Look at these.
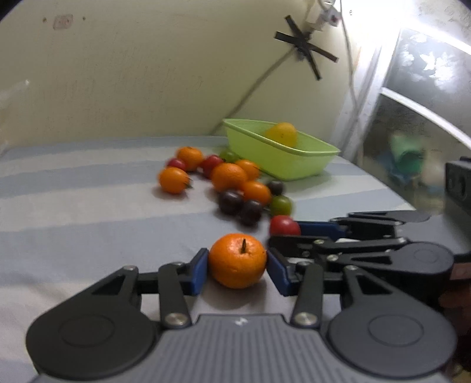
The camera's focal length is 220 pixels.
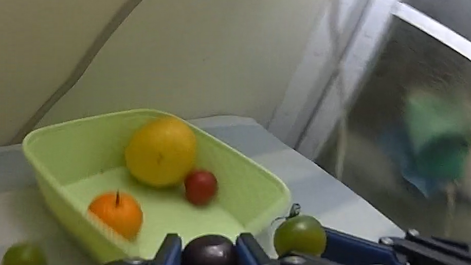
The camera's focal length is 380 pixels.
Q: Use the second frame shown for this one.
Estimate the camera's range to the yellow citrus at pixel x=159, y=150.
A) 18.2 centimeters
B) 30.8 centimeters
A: B
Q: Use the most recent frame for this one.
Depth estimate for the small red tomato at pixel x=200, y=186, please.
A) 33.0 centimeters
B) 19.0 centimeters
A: A
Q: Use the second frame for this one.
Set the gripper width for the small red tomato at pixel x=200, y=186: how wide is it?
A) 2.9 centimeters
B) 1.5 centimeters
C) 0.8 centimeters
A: A
